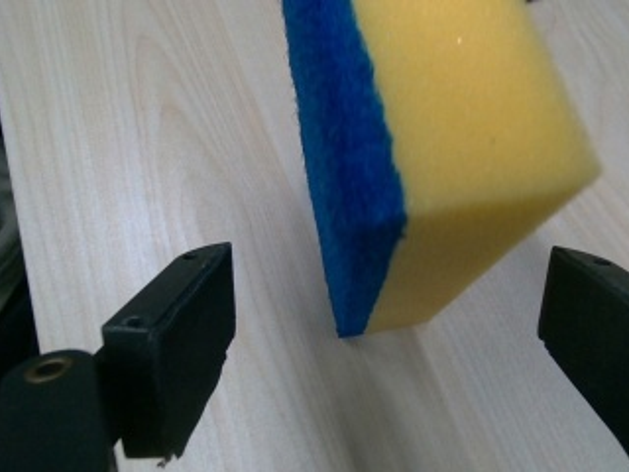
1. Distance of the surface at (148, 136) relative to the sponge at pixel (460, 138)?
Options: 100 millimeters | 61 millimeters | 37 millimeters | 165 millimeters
165 millimeters
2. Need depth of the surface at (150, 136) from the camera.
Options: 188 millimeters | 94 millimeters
188 millimeters
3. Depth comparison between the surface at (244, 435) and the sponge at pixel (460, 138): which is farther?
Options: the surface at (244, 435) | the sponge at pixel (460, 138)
the surface at (244, 435)
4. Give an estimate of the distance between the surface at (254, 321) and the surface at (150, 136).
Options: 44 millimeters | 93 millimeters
93 millimeters
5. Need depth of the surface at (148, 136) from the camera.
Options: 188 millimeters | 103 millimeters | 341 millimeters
188 millimeters
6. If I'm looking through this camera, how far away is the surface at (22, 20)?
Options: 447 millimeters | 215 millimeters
215 millimeters
